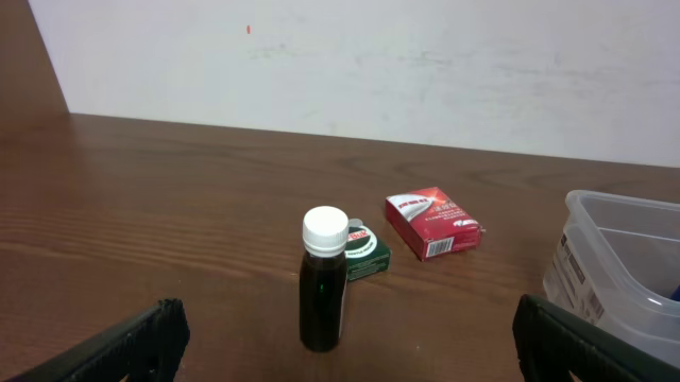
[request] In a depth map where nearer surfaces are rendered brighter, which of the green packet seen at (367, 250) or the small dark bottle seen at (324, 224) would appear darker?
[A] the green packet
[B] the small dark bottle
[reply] A
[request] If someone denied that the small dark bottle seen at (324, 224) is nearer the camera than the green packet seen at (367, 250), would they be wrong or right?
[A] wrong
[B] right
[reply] A
